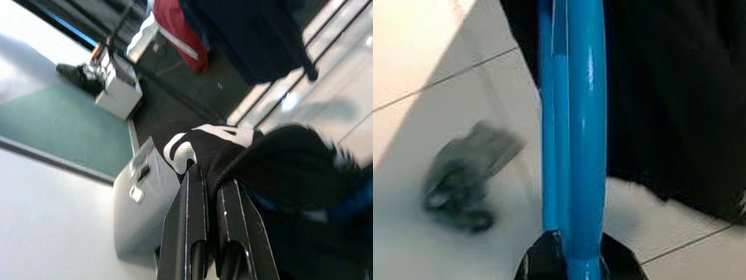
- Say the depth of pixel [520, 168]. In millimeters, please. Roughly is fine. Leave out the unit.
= 991
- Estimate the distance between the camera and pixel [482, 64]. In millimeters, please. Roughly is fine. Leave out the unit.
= 1128
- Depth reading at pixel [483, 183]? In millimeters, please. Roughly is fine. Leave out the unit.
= 974
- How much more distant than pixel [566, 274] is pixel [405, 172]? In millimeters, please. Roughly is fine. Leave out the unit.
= 926
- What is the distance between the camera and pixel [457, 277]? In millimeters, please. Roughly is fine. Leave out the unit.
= 879
